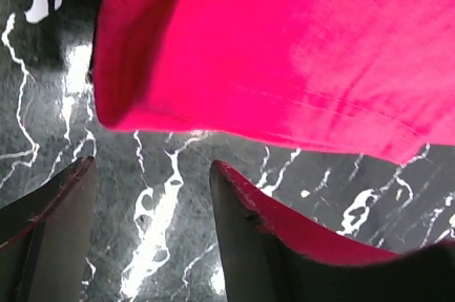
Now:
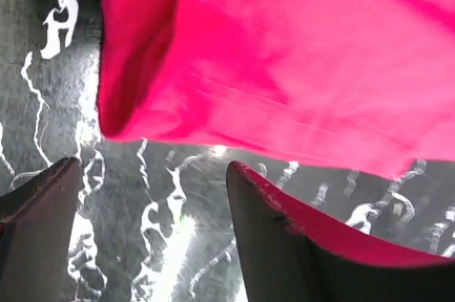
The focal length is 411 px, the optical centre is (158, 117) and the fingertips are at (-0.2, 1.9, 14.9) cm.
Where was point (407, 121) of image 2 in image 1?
[424, 105]
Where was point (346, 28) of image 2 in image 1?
[371, 1]
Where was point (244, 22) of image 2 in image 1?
out of view
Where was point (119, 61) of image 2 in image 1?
[118, 28]
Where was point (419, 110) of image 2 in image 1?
[438, 93]
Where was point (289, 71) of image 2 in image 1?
[307, 49]
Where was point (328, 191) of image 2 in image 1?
[331, 177]
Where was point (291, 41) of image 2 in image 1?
[311, 15]
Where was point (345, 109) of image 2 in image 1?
[363, 92]
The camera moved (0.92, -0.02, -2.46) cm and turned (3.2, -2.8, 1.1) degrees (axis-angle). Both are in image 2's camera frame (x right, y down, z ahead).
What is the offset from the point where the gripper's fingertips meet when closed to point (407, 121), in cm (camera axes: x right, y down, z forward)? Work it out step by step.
In image 1: (424, 105)
Lens distortion: small
Without the rotation = (424, 105) rotated by (-3.2, 2.8, -1.1) degrees = (453, 122)
Shift in x = 453 - 407 = 46 px
Pixels from centre = 453 - 158 = 295 px
Depth = (focal length * move right - pixels from centre * move ahead) / shift = (411 * 0.92 - 295 * (-2.46)) / 46 = (378.12 - (-725.7)) / 46 = 1103.82 / 46 = 24.0 cm
Right of the camera ~ 14.8 cm
Down from the camera ~ 0.3 cm
From the fingertips = (right, down, depth) - fingertips = (14.8, 0.3, 24.0) - (-0.2, 1.9, 14.9) = (15.0, -1.6, 9.1) cm
If I closed now, would that point be between the fingertips? no
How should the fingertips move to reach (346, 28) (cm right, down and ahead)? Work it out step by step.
In image 1: (371, 1)
Lens distortion: small
Without the rotation = (371, 1) rotated by (-3.2, 2.8, -1.1) degrees = (392, 18)
Shift in x = 392 - 346 = 46 px
Pixels from centre = 392 - 158 = 234 px
Depth = (focal length * move right - pixels from centre * move ahead) / shift = (411 * 0.92 - 234 * (-2.46)) / 46 = (378.12 - (-575.64)) / 46 = 953.76 / 46 = 20.7 cm
Right of the camera = (x - centre x) * depth / focal length = (346 - 158) * 20.7 / 411 = 9.5 cm
Down from the camera = (y - centre y) * depth / focal length = (28 - 117) * 20.7 / 411 = -4.5 cm
From the fingertips = (right, down, depth) - fingertips = (9.5, -4.5, 20.7) - (-0.2, 1.9, 14.9) = (9.7, -6.4, 5.8) cm
If I closed now, would that point be between the fingertips? no
